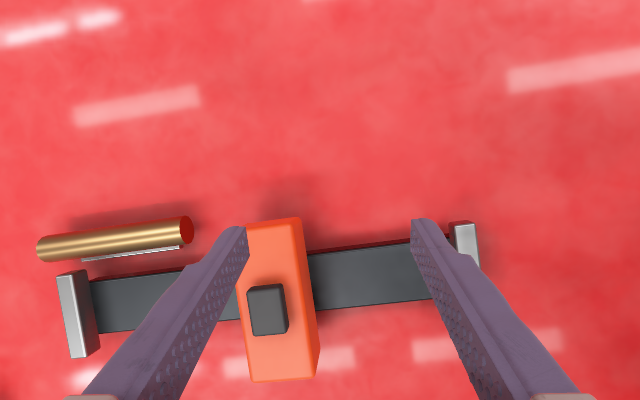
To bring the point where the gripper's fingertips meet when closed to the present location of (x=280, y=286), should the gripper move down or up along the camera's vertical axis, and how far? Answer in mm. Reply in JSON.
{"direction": "down", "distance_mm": 53}

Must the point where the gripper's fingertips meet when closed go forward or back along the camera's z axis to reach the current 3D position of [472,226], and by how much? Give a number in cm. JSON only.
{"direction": "forward", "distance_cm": 13.1}

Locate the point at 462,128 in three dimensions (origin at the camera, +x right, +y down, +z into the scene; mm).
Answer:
(143, -72, 337)

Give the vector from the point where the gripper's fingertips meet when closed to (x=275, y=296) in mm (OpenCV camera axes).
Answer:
(-40, 60, 107)

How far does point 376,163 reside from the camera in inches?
13.68

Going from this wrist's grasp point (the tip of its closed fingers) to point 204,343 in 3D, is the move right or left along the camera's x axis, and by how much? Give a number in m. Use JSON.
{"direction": "left", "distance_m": 0.043}

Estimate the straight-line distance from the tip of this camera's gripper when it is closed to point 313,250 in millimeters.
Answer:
191

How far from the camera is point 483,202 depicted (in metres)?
0.34

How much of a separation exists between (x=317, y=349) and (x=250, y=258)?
11.3 cm

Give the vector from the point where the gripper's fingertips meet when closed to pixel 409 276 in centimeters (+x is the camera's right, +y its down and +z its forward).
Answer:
(8.4, 5.6, 16.2)

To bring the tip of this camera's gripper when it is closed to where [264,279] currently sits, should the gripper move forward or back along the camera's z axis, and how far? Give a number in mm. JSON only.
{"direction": "forward", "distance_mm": 123}

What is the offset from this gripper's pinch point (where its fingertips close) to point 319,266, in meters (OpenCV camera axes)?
(-0.005, 0.048, 0.170)

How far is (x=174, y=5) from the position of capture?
1.176ft

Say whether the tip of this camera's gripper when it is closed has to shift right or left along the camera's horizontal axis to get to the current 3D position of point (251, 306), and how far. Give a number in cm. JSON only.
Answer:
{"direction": "left", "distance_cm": 6.1}

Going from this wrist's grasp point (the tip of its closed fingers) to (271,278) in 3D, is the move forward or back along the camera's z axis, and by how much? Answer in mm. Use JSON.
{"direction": "forward", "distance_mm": 122}

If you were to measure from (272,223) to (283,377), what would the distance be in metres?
0.14

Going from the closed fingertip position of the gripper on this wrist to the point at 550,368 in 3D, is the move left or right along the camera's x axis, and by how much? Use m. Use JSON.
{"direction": "right", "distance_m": 0.047}

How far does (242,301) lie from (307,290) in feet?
0.19

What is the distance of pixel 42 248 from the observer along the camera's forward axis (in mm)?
350

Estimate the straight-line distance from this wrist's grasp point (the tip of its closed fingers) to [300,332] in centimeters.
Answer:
15.7
